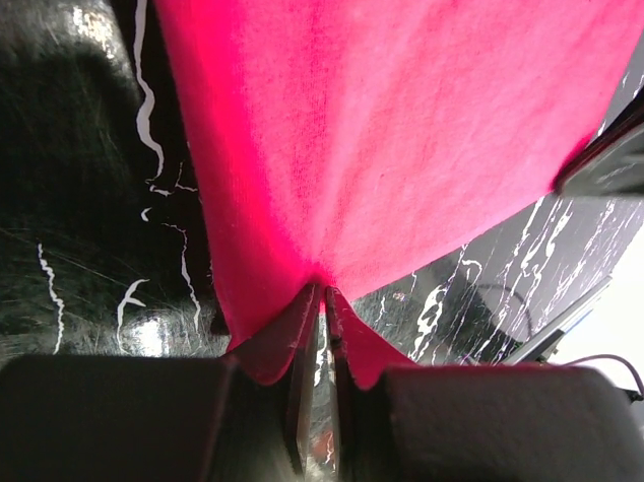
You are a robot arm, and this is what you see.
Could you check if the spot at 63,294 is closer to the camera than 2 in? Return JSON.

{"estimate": false}

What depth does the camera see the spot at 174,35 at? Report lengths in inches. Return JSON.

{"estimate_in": 3.2}

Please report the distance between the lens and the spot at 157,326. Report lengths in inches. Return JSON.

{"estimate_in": 4.6}

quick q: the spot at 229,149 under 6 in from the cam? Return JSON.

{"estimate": true}

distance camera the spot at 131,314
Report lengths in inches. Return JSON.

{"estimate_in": 4.3}

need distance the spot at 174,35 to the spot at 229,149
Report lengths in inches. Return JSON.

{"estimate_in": 1.1}

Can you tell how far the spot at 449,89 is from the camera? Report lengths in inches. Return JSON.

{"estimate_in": 5.8}

